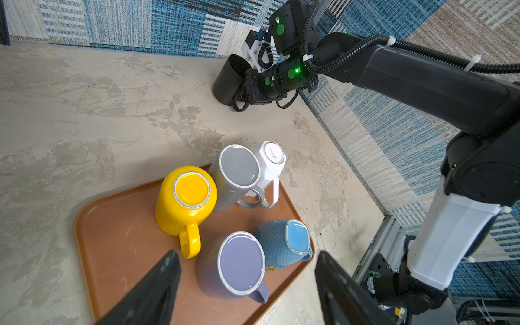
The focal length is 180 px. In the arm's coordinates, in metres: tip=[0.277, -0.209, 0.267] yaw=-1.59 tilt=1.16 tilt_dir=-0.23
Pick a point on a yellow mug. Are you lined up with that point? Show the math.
Yellow mug: at (187, 200)
Spot straight below the gripper: (174, 289)
Error right in the image ≈ -0.020 m, after correcting for the viewing angle (in raw pixels, the point is right of the landing spot)
Error up in the image ≈ 0.090 m
Image right, in the arm's axes = (cos(yaw), sin(yaw)) = (cos(-1.59), sin(-1.59)) = (-0.019, -1.000)
Image up, in the arm's axes = (-sin(yaw), cos(yaw)) = (1.000, -0.019)
Move = error right · image right + error up · image up = -0.020 · (-0.019, -1.000) + 0.090 · (1.000, -0.019) = (0.090, 0.018) m
Goal = tip + move = (0.277, -0.209) + (0.090, 0.018) = (0.367, -0.191) m
Length of the move = √(0.090² + 0.018²) = 0.092 m
Lined up (within 0.02 m)? 0.092 ≥ 0.02, so no
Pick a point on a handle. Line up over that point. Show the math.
Handle: at (188, 236)
Spot straight below the gripper: (174, 289)
Error right in the image ≈ -0.006 m, after correcting for the viewing angle (in raw pixels, the point is right of the landing spot)
Error up in the image ≈ 0.053 m
Image right, in the arm's axes = (cos(yaw), sin(yaw)) = (cos(-1.59), sin(-1.59)) = (-0.019, -1.000)
Image up, in the arm's axes = (-sin(yaw), cos(yaw)) = (1.000, -0.019)
Move = error right · image right + error up · image up = -0.006 · (-0.019, -1.000) + 0.053 · (1.000, -0.019) = (0.053, 0.005) m
Goal = tip + move = (0.277, -0.209) + (0.053, 0.005) = (0.330, -0.204) m
Length of the move = √(0.053² + 0.005²) = 0.053 m
Lined up before moving (within 0.02 m)? 0.053 ≥ 0.02, so no
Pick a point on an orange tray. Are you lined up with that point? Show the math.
Orange tray: at (122, 241)
Spot straight below the gripper: (174, 289)
Error right in the image ≈ -0.088 m
Error up in the image ≈ 0.054 m
Image right, in the arm's axes = (cos(yaw), sin(yaw)) = (cos(-1.59), sin(-1.59)) = (-0.019, -1.000)
Image up, in the arm's axes = (-sin(yaw), cos(yaw)) = (1.000, -0.019)
Move = error right · image right + error up · image up = -0.088 · (-0.019, -1.000) + 0.054 · (1.000, -0.019) = (0.056, 0.087) m
Goal = tip + move = (0.277, -0.209) + (0.056, 0.087) = (0.333, -0.122) m
Length of the move = √(0.056² + 0.087²) = 0.103 m
Lined up (within 0.02 m)? 0.103 ≥ 0.02, so no
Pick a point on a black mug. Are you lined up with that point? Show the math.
Black mug: at (226, 85)
Spot straight below the gripper: (174, 289)
Error right in the image ≈ 0.026 m
Error up in the image ≈ 0.412 m
Image right, in the arm's axes = (cos(yaw), sin(yaw)) = (cos(-1.59), sin(-1.59)) = (-0.019, -1.000)
Image up, in the arm's axes = (-sin(yaw), cos(yaw)) = (1.000, -0.019)
Move = error right · image right + error up · image up = 0.026 · (-0.019, -1.000) + 0.412 · (1.000, -0.019) = (0.412, -0.034) m
Goal = tip + move = (0.277, -0.209) + (0.412, -0.034) = (0.689, -0.243) m
Length of the move = √(0.412² + (-0.034)²) = 0.413 m
Lined up (within 0.02 m)? 0.413 ≥ 0.02, so no
